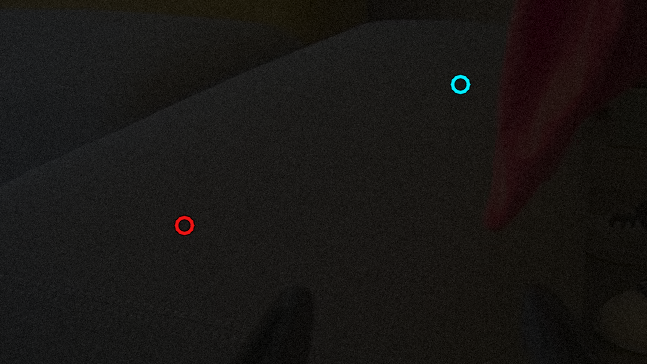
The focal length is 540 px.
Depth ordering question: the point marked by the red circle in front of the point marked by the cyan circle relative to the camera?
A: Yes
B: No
A: Yes
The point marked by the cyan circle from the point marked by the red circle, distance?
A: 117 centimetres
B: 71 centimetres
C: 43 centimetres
C: 43 centimetres
